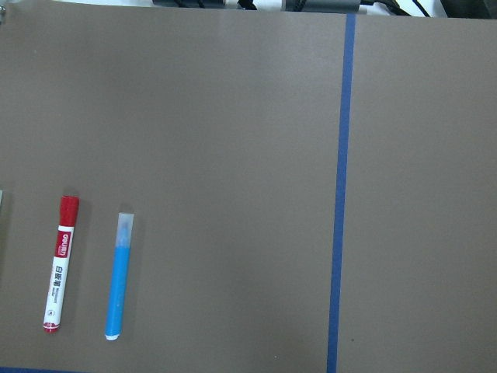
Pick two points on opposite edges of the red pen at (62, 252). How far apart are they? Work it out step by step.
True size ≈ 14.4 cm
Edge pixels: (51, 333), (70, 196)
Apparent size = √((70 − 51)² + (333 − 196)²) = 138 px
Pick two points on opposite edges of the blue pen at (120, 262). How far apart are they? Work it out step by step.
True size ≈ 13.1 cm
Edge pixels: (112, 339), (126, 213)
Apparent size = √((126 − 112)² + (339 − 213)²) = 127 px
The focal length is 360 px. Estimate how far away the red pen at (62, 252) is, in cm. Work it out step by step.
Depth = focal length × true size / apparent size = 360 × 14.4 / 138 = 37.6 cm
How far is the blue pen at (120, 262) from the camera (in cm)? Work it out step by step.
Depth = focal length × true size / apparent size = 360 × 13.1 / 127 = 37.1 cm
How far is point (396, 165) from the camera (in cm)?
38.0
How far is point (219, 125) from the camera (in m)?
0.384
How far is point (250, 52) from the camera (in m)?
0.383
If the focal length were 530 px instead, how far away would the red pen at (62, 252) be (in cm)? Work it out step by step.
Depth = focal length × true size / apparent size = 530 × 14.4 / 138 = 55.3 cm
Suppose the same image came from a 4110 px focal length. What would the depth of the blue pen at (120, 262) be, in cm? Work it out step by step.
Depth = focal length × true size / apparent size = 4110 × 13.1 / 127 = 423.9 cm
